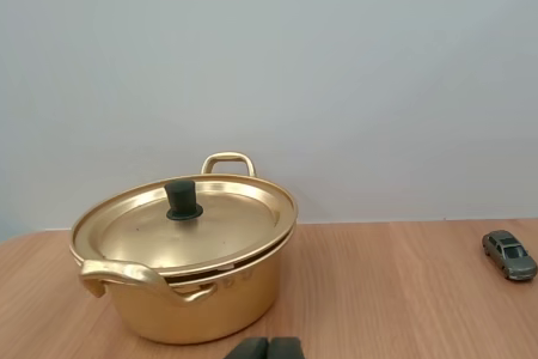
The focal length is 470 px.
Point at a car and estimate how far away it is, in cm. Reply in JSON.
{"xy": [502, 247], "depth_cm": 41.0}
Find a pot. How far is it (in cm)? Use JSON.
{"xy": [184, 251], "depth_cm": 31.3}
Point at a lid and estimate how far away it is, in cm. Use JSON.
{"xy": [208, 221], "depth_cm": 34.7}
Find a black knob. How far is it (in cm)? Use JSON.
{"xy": [182, 192], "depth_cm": 34.2}
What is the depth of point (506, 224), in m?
0.491
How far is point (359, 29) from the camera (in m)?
0.412
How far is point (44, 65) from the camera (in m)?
0.429
